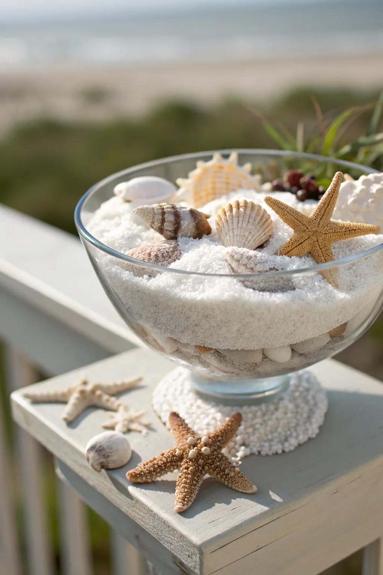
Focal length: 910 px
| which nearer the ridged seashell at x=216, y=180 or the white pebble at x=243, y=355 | the white pebble |
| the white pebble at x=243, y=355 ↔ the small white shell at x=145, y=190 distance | 7.8 inches |
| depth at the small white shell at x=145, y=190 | 31.7 inches |
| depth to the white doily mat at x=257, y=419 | 30.5 inches |
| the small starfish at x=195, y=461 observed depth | 28.0 inches |
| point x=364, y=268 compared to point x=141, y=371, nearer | point x=364, y=268 |
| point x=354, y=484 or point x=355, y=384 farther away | point x=355, y=384 |
